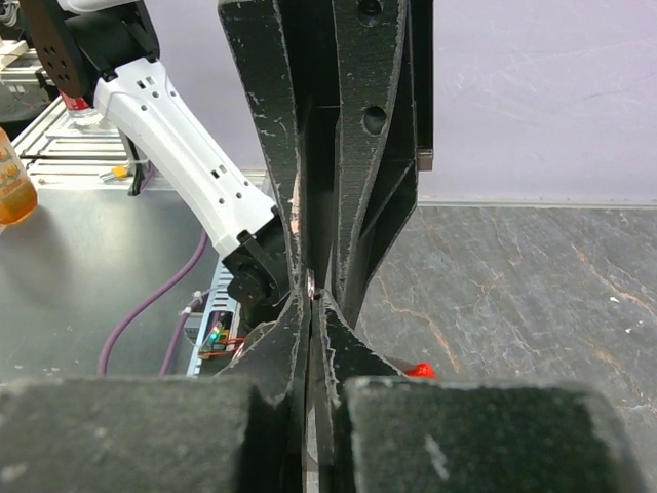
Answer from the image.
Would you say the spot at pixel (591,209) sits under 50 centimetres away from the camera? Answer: nope
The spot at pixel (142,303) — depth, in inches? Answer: 21.5 inches
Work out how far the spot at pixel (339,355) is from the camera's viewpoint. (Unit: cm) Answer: 8.9 centimetres
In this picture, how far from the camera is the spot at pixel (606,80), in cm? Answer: 64.0 centimetres
